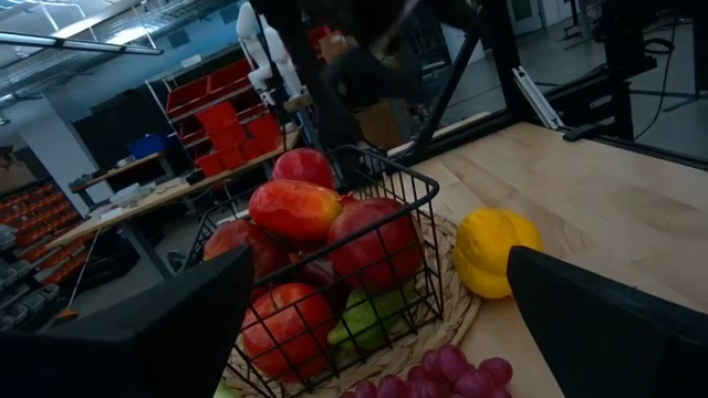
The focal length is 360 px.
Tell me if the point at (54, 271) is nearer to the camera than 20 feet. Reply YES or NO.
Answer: YES
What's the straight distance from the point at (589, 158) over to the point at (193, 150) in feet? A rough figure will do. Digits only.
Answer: 13
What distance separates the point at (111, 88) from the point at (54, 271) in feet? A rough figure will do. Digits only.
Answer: 8
